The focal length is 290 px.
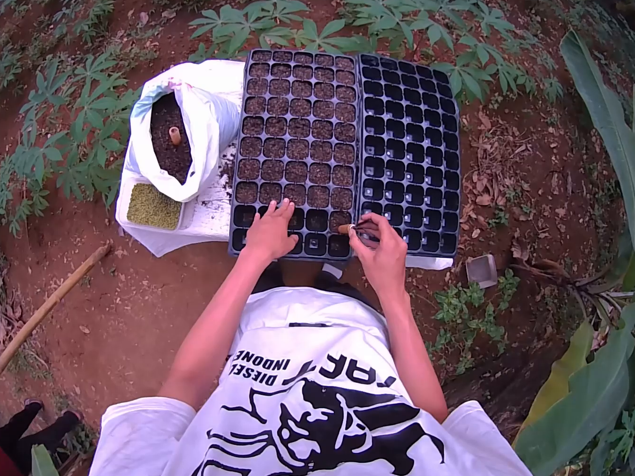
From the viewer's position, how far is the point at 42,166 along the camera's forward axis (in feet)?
1.917

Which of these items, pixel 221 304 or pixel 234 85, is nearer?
pixel 221 304

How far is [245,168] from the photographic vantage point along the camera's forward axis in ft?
2.004

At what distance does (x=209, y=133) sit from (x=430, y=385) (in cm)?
58.8

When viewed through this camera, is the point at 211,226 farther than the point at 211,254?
No

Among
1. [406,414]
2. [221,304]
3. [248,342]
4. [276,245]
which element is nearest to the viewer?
[406,414]

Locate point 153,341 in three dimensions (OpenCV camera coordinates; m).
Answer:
(-0.909, 0.569, 1.353)

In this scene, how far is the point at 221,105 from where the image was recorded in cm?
55.7

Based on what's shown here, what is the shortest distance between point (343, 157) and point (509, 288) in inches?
30.08

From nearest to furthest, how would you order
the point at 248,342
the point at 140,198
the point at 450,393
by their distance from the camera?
the point at 248,342
the point at 140,198
the point at 450,393

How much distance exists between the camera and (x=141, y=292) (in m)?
1.372

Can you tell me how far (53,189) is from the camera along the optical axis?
115.4cm

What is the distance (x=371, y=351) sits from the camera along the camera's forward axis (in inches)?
14.46

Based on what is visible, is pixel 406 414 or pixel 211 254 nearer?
pixel 406 414

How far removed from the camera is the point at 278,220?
526mm

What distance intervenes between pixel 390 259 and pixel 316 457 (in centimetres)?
30.8

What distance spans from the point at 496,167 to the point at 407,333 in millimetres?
1439

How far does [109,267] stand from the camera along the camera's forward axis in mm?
1305

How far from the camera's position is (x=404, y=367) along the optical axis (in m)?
0.405

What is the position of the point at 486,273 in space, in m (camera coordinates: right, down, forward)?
(0.906, 0.170, 1.354)

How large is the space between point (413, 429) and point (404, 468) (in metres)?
0.058

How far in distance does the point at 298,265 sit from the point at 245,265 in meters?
0.949

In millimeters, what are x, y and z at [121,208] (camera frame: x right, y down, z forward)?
(-464, -79, 578)
